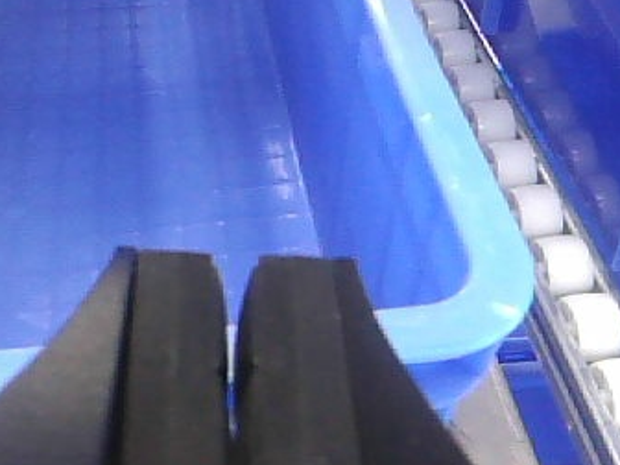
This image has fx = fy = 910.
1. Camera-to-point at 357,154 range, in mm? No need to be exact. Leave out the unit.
331
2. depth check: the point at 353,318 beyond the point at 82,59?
no
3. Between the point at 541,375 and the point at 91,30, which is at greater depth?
point at 91,30
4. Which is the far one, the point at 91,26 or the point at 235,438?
point at 91,26
